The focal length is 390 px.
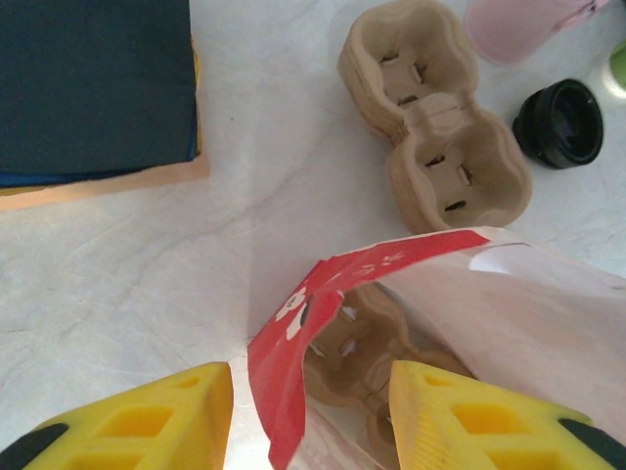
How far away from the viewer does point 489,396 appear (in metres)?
0.07

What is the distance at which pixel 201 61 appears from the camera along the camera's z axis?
1.264 feet

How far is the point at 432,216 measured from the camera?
309 millimetres

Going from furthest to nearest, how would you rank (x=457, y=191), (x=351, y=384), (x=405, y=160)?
(x=457, y=191), (x=351, y=384), (x=405, y=160)

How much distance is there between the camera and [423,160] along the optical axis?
0.35m

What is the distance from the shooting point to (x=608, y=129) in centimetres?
44.9

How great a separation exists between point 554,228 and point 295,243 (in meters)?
0.29

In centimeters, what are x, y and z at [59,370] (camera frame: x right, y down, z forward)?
(-21.6, 11.7, 33.0)

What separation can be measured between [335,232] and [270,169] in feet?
0.29

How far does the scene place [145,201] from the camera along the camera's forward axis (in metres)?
0.36

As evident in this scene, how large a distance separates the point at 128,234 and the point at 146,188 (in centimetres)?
4.6

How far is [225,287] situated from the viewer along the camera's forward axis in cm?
36.1

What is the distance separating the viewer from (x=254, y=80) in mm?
391

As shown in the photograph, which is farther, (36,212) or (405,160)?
(36,212)

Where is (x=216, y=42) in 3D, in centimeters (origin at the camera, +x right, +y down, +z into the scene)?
(-9.3, -19.8, 39.0)

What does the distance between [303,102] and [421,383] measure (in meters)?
0.36
